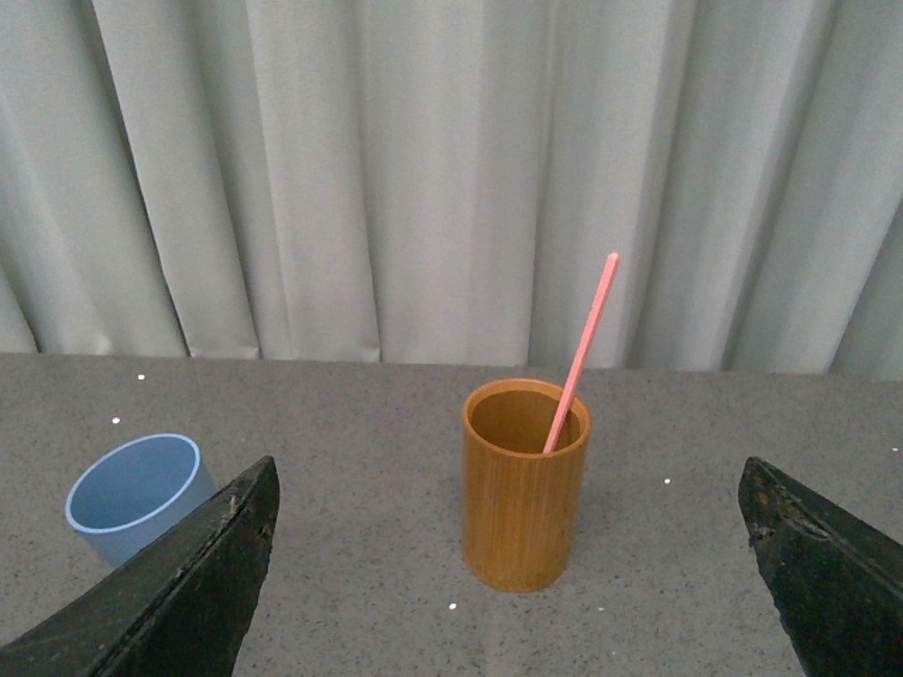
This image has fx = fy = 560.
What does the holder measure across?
roughly 8 centimetres
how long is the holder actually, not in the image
roughly 15 centimetres
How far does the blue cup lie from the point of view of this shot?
roughly 38 centimetres
